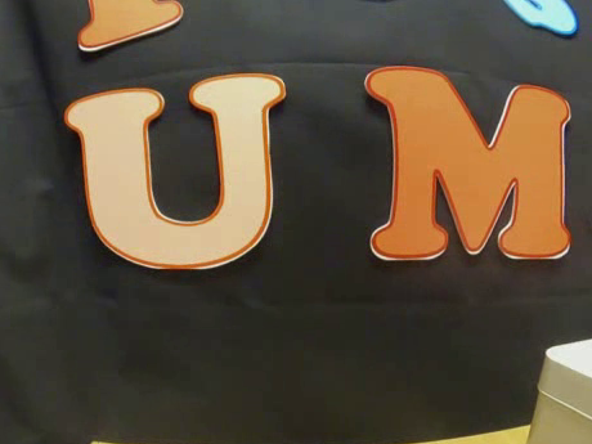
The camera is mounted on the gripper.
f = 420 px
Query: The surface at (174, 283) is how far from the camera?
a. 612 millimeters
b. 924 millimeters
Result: a
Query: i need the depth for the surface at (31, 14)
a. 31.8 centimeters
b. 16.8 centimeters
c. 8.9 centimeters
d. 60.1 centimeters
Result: d
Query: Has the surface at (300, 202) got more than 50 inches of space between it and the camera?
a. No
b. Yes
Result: a
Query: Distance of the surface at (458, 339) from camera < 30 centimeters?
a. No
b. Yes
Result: a
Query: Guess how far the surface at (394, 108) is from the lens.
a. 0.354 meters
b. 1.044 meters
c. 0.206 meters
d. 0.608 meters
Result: d
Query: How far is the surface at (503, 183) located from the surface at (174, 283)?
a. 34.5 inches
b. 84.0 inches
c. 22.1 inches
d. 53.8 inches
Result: c
